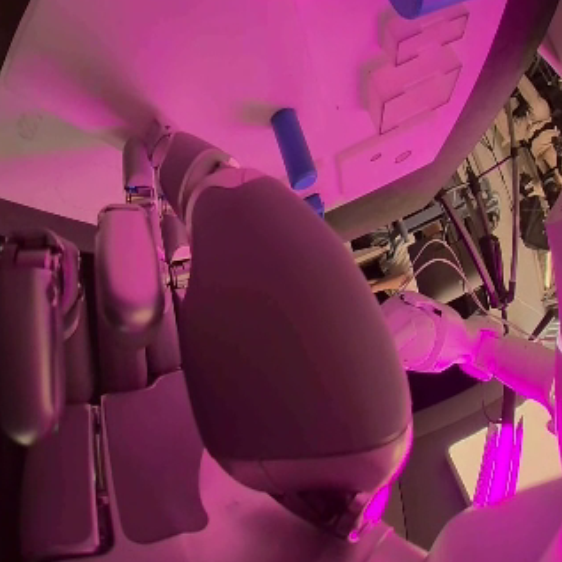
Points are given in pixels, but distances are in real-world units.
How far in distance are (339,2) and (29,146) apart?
0.599 feet

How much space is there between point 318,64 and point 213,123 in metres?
0.070

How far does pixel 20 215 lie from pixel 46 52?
140mm

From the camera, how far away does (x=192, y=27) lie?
7.0 cm

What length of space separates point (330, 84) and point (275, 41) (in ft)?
0.173

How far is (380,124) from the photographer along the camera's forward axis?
15.5cm

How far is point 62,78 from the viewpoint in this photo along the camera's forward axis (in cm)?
5.7

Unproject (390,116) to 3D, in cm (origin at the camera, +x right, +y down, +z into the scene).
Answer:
(8.5, -8.9, 14.9)

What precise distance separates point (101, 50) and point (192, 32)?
0.041m

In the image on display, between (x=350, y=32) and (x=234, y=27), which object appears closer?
(x=234, y=27)

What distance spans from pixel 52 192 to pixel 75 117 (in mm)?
74

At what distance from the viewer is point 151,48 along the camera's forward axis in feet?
0.228

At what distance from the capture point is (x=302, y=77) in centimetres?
11.8

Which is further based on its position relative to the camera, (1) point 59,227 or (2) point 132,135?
(1) point 59,227

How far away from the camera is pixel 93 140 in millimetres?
97

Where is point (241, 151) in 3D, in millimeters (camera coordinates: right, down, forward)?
(-27, -77, 164)

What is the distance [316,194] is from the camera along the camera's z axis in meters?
0.270

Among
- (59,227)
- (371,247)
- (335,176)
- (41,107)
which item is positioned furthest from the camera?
(371,247)

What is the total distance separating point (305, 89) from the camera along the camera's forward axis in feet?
0.421

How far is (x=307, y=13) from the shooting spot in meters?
0.082

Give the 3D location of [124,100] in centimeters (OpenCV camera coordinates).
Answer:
(-7.6, -7.2, 8.6)

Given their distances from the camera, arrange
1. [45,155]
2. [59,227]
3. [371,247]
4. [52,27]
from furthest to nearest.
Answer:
1. [371,247]
2. [59,227]
3. [45,155]
4. [52,27]
